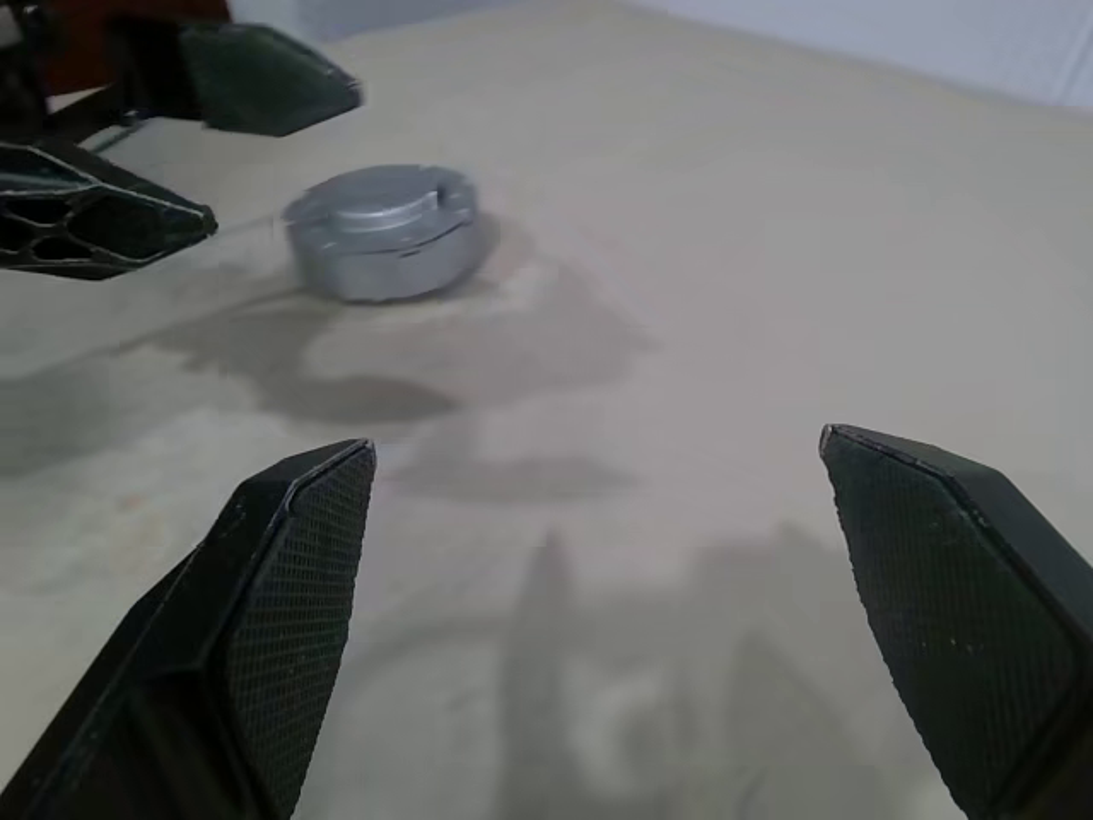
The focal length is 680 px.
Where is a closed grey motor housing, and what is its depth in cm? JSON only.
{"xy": [390, 231], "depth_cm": 28.4}
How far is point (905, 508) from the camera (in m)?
0.081
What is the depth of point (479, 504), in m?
0.220
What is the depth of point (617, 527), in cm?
20.9
